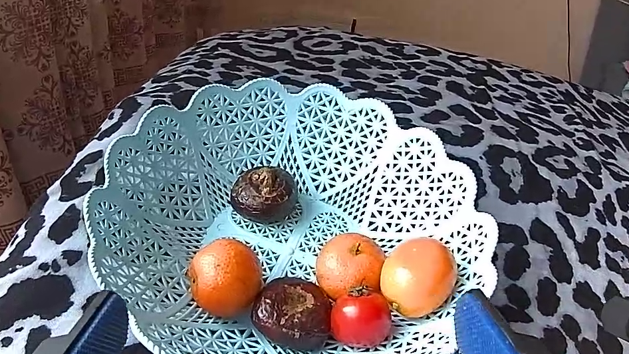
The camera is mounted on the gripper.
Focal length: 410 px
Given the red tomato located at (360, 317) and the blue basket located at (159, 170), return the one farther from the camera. the blue basket
